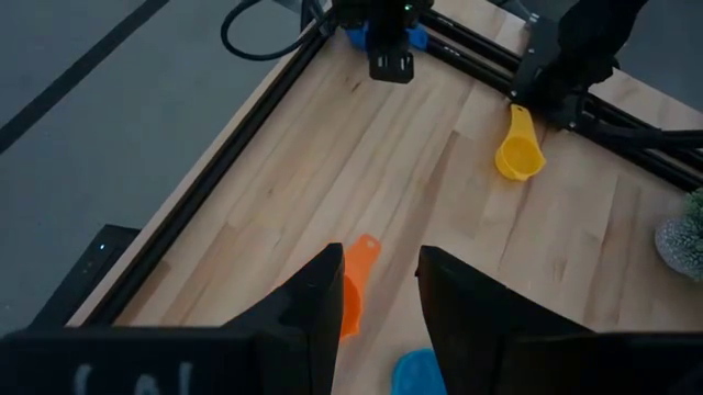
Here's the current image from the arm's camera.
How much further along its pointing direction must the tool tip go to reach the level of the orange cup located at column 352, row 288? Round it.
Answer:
0.24 m
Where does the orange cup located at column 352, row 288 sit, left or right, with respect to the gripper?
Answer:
left
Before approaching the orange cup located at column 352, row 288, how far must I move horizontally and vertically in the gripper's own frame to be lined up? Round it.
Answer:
0.01 m left / 0.17 m down
